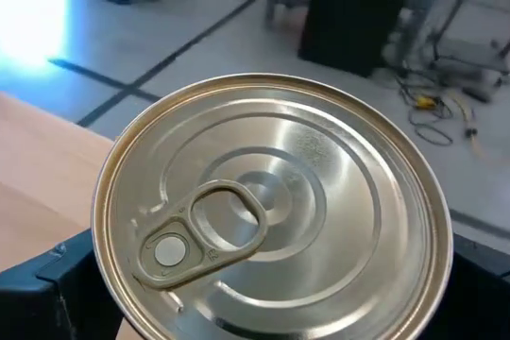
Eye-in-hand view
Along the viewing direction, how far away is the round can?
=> 7.9 cm
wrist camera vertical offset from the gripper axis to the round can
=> up: 1.5 cm
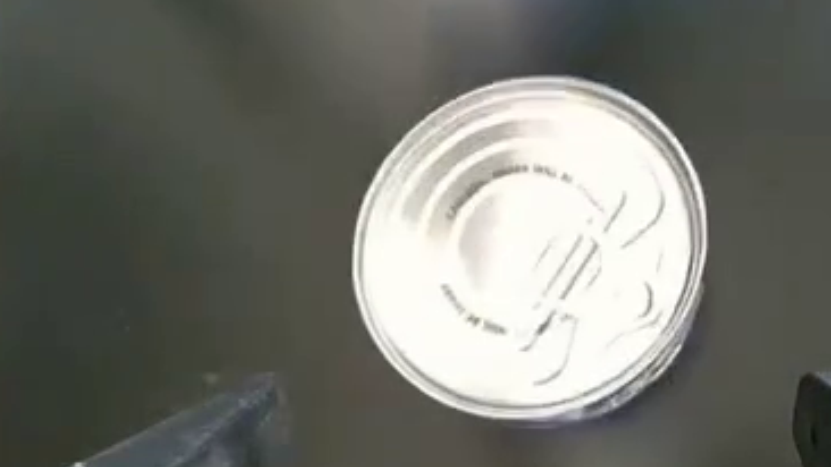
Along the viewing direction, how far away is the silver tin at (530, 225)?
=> 19.4 cm
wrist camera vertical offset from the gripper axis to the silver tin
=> up: 0.3 cm
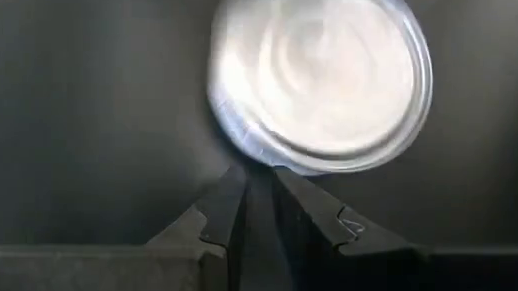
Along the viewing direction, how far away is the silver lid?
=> 11.7 cm
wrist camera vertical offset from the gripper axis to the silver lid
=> up: 3.5 cm
